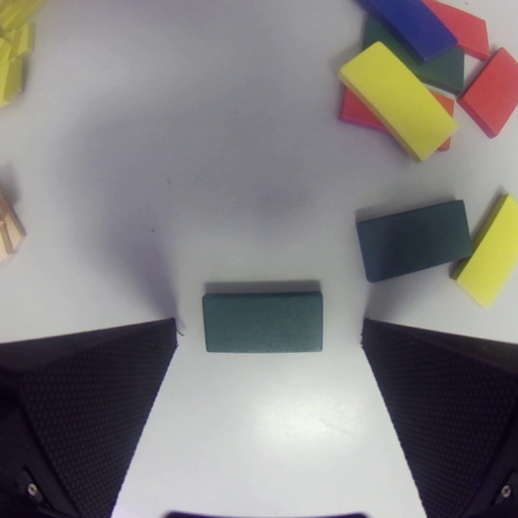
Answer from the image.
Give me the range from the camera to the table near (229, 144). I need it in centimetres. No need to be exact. 11
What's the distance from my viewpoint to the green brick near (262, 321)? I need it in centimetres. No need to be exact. 11
